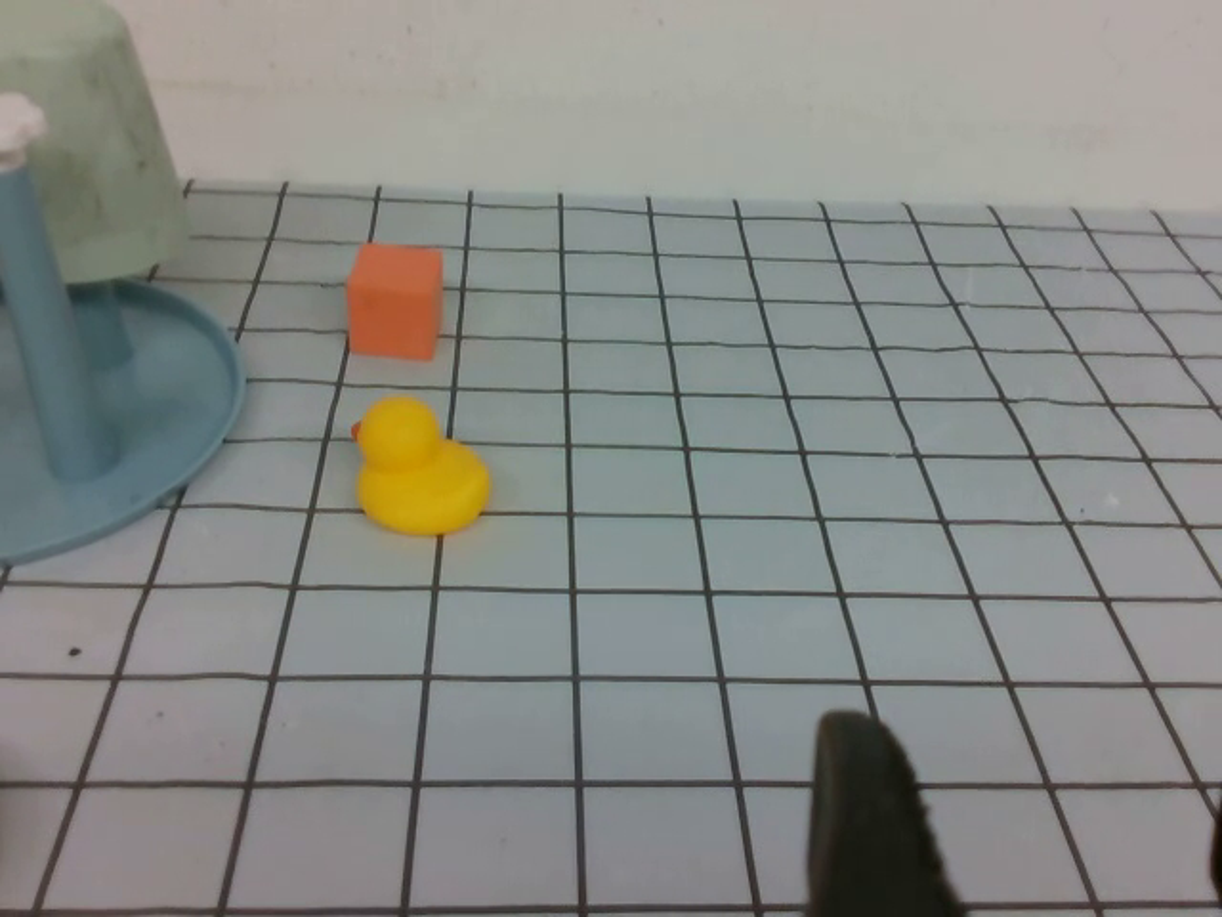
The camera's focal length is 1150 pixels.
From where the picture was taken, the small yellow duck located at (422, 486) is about 38 cm away.
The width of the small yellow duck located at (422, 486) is 5 cm.
